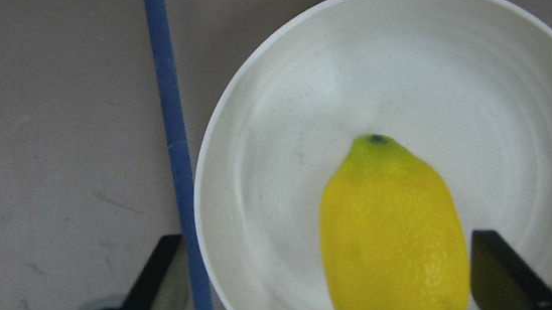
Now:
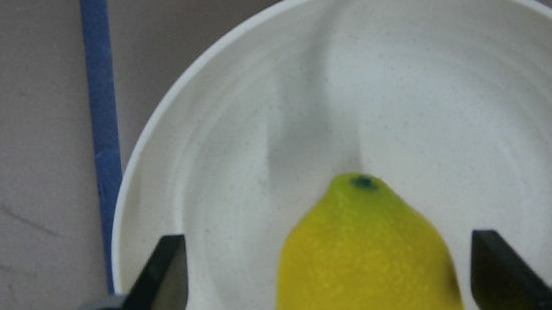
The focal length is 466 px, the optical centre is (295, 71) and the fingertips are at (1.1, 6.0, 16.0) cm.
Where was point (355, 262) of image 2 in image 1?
[377, 191]
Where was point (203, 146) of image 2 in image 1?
[252, 130]
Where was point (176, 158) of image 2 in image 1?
[234, 140]
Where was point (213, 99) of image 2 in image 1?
[257, 91]
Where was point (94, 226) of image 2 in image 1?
[171, 203]
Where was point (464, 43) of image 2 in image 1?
[442, 31]
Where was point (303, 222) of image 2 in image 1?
[335, 174]
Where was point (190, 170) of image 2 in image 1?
[244, 149]
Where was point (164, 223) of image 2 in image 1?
[228, 193]
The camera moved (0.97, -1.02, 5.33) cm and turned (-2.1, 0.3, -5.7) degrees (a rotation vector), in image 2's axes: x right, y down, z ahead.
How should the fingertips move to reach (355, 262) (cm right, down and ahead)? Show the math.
Match in image 1: (377, 191)
Lens distortion: small
With the camera's turn undone = (377, 191) rotated by (2.1, -0.3, 5.7) degrees = (362, 180)
Shift in y = 180 − 262 = -82 px
Pixels from centre = 180 − 71 = 109 px
Depth = (focal length × move down − pixels from centre × move ahead) / shift = (466 × (-1.02) − 109 × 5.33) / (-82) = (-475.32 − 580.97) / (-82) = -1056.29 / (-82) = 12.9 cm
Right of the camera = (x − centre x) × depth / focal length = (355 − 295) × 12.9 / 466 = 1.7 cm
Down from the camera = (y − centre y) × depth / focal length = (262 − 71) × 12.9 / 466 = 5.3 cm
Offset = (right, down, depth) − fingertips = (1.7, 5.3, 12.9) − (1.1, 6.0, 16.0) = (0.6, -0.7, -3.1) cm
Between the fingers? maybe
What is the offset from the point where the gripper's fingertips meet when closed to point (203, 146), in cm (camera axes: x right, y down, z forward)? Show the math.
Match in image 1: (252, 130)
Lens distortion: small
With the camera's turn undone = (252, 130) rotated by (2.1, -0.3, 5.7) degrees = (245, 108)
Shift in x = 245 − 203 = 42 px
Pixels from centre = 245 − 295 = -50 px
Depth = (focal length × move right − pixels from centre × move ahead) / shift = (466 × 0.97 − (-50) × 5.33) / 42 = (452.02 − (-266.5)) / 42 = 718.52 / 42 = 17.1 cm
Right of the camera = (x − centre x) × depth / focal length = (203 − 295) × 17.1 / 466 = -3.4 cm
Down from the camera = (y − centre y) × depth / focal length = (146 − 71) × 17.1 / 466 = 2.8 cm
Offset = (right, down, depth) − fingertips = (-3.4, 2.8, 17.1) − (1.1, 6.0, 16.0) = (-4.5, -3.2, 1.1) cm
Between the fingers? no
